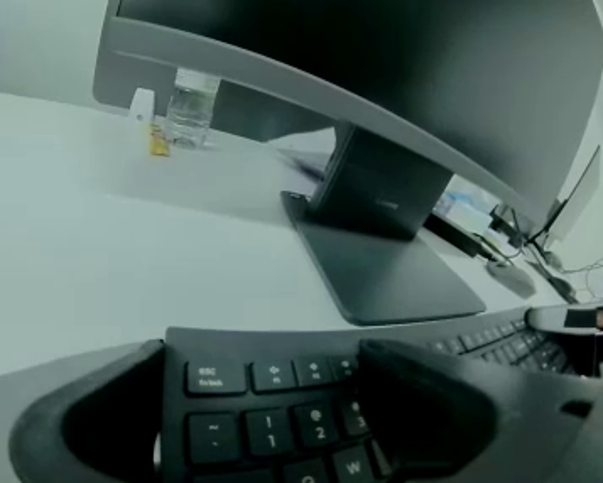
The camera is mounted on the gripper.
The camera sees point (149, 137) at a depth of 313 millimetres.
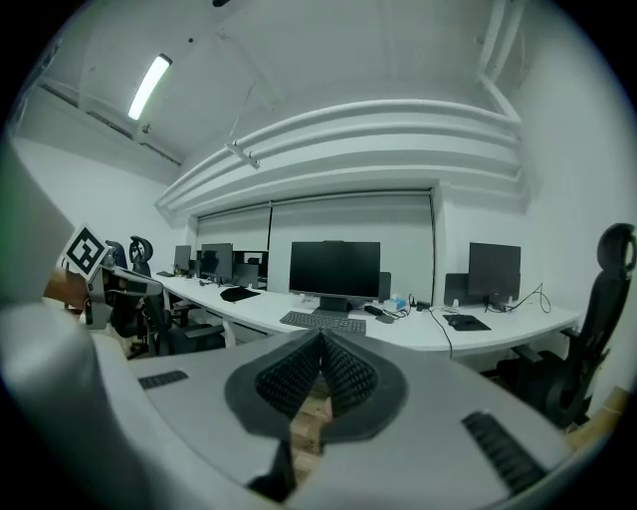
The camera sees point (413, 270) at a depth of 1258 millimetres.
